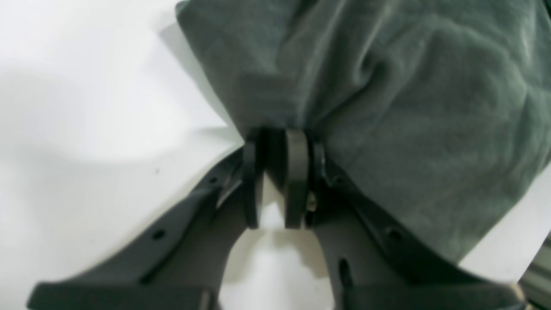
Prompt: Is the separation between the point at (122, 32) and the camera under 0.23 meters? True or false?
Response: true

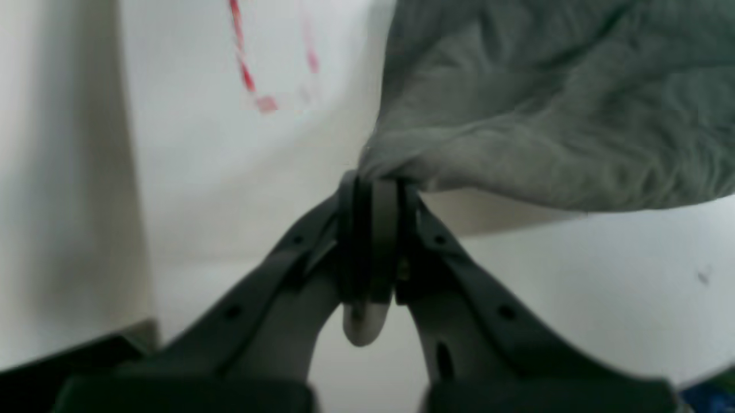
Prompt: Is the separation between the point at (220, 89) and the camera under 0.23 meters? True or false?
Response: false

